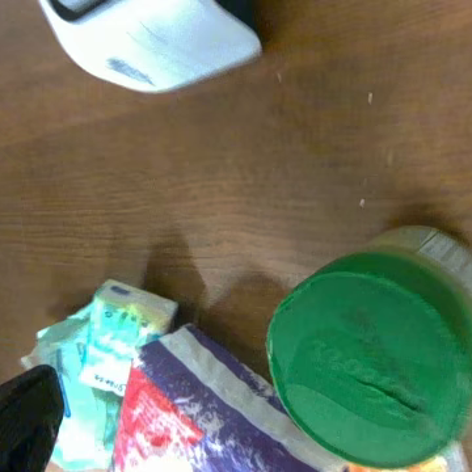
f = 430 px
I'd like the distance from the camera to the green-lidded jar. (in cm) Roughly is fine. Don't use digits.
Answer: Twelve centimetres
Looking down from my wrist, is the green-lidded jar off to my left? Answer yes or no.
Answer: No
